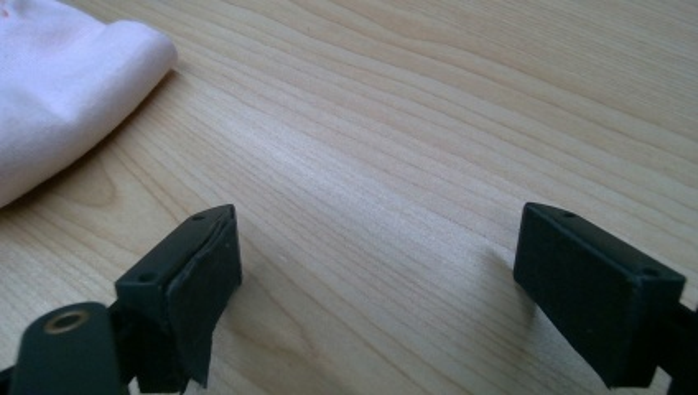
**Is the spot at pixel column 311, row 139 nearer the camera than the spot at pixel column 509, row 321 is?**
no

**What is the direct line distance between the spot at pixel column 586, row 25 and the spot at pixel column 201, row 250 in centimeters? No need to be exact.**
18 centimeters

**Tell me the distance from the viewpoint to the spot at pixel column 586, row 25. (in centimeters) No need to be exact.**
16 centimeters

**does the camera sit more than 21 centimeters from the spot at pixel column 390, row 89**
no

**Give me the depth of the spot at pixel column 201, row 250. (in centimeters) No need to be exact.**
7 centimeters

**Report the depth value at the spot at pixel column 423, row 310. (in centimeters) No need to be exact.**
10 centimeters

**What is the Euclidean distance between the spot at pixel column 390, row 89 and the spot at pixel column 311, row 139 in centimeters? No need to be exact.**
4 centimeters

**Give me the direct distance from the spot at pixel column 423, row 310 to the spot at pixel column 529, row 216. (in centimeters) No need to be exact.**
4 centimeters

